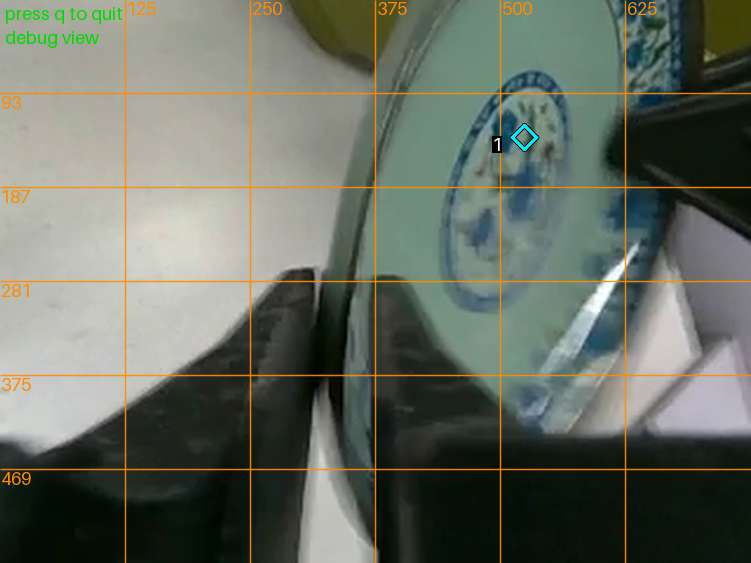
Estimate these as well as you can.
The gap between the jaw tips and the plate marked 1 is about 0.077m.
